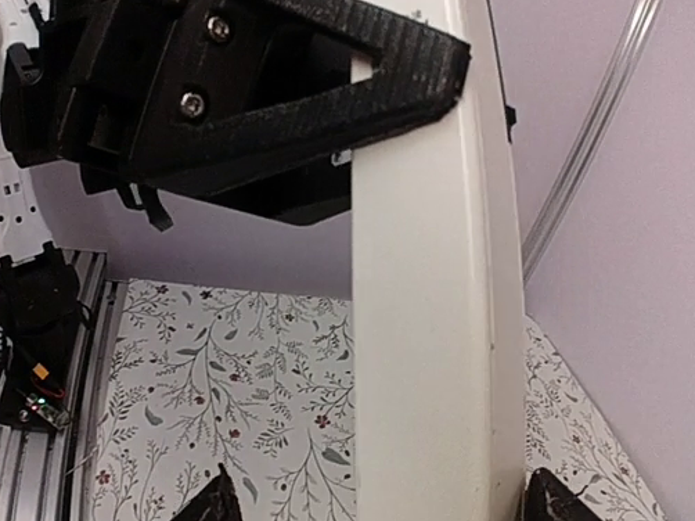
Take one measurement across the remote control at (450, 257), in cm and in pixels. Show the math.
Physical span ~ 3.5 cm
Opposite edges: (351, 259), (520, 257)
Span in pixels = sqrt((520 - 351)**2 + (259 - 257)**2) = 169 px
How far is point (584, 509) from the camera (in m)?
0.072
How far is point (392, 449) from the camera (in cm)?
8.6
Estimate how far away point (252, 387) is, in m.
0.527
